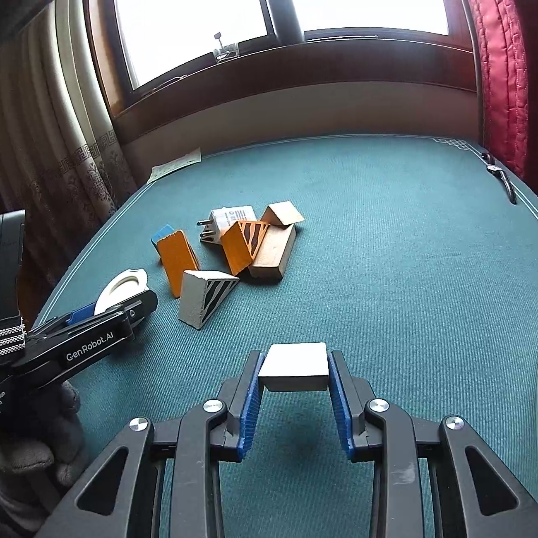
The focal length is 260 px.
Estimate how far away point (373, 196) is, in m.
0.272
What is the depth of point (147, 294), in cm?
18.0
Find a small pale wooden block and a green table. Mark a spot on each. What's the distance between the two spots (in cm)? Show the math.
Small pale wooden block: at (295, 366), depth ≈ 10.8 cm
Green table: at (400, 248), depth ≈ 20.8 cm
Difference in the image plane ≈ 11.5 cm
Depth difference = 20.8 - 10.8 = 10.0 cm
Total distance = √(difference in the image plane² + depth difference²) = √(11.5² + 10.0²) = 15.2 cm
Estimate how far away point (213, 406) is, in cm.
7.6
